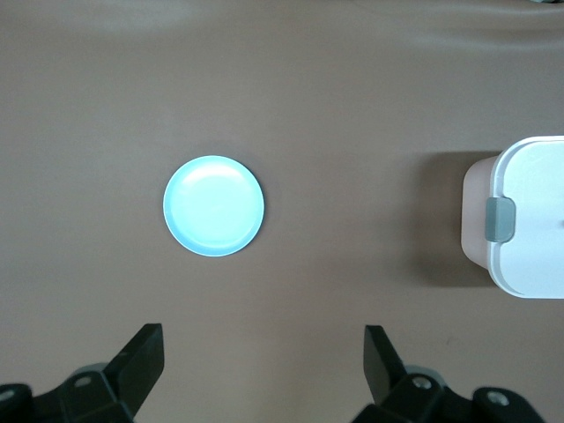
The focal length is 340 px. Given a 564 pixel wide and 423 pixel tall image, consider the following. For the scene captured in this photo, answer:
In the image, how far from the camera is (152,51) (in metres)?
0.62

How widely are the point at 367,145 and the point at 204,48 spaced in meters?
0.35

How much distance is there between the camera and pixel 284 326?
0.66m

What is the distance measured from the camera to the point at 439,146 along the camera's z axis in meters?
0.63

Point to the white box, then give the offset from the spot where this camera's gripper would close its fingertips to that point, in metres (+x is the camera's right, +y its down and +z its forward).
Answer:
(528, 220), offset (0.362, -0.054, 0.324)

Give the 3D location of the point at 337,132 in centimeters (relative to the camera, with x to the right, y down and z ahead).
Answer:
(9.6, -15.2, 62.7)

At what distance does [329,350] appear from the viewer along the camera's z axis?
667 mm

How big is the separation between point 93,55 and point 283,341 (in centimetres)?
64.2

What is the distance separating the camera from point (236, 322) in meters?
0.66

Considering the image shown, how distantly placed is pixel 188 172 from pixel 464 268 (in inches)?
21.75

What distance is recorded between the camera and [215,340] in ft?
2.19

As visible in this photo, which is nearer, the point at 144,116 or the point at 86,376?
the point at 86,376

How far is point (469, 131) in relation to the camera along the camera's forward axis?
24.61 inches

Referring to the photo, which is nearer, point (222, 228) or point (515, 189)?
point (515, 189)

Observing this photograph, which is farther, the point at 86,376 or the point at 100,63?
the point at 100,63

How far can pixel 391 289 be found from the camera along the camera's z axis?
25.78 inches

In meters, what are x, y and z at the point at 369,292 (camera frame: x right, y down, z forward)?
(0.163, 0.148, 0.656)

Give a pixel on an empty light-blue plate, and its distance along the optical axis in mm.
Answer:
(212, 205), 637 mm

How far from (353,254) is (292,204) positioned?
0.15m
